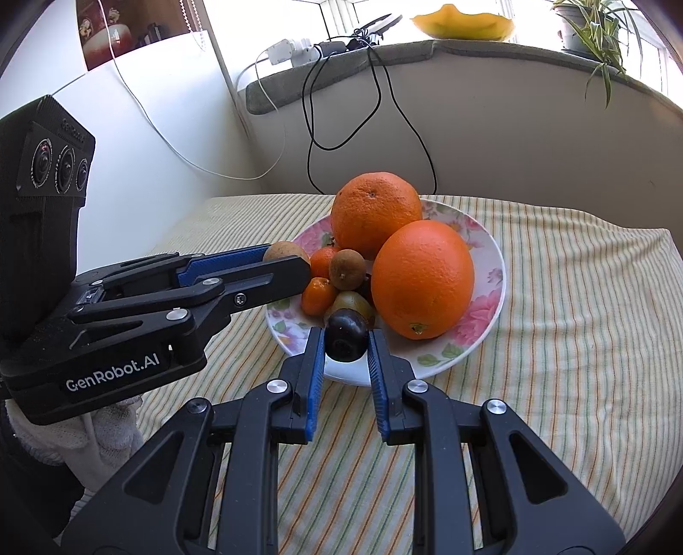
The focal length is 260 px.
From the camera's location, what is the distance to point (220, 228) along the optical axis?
36.5 centimetres

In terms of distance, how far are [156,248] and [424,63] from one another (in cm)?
56.0

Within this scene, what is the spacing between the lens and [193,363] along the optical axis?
0.223ft

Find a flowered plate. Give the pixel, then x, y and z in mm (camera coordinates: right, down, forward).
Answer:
[490, 273], at (99, 2, 157)

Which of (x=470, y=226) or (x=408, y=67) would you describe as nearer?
(x=470, y=226)

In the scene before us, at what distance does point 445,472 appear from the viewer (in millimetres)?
43

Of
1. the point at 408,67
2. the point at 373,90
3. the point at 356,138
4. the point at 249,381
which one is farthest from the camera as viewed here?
the point at 356,138

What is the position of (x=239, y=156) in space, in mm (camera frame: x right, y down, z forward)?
(-248, -271, 554)

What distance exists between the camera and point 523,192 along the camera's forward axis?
1.248ft

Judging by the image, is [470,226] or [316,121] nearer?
[470,226]

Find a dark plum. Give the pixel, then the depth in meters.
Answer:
[345,335], 0.113 meters

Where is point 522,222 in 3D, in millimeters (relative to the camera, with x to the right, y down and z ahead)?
(180, -48, 216)

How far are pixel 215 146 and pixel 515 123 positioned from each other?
0.592 m

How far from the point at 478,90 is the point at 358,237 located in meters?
0.343

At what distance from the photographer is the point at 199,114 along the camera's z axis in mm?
430

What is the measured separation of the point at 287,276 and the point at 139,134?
48.2cm

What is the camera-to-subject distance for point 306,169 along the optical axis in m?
0.558

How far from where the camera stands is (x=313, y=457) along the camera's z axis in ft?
0.411

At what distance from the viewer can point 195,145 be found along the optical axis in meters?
0.445
